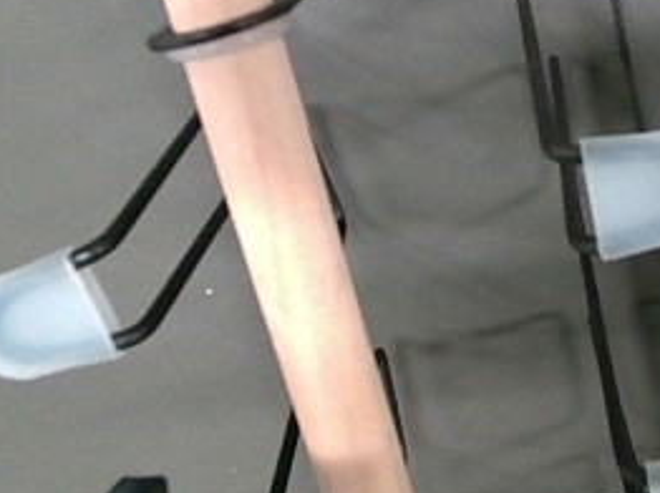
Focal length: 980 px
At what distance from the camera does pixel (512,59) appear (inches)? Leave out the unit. 11.5
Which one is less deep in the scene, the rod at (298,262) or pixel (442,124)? rod at (298,262)
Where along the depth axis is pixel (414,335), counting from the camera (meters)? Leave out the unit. 0.331
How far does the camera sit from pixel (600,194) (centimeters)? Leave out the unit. 15.3
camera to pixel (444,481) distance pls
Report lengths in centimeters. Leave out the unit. 35.1
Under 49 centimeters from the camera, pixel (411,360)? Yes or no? yes
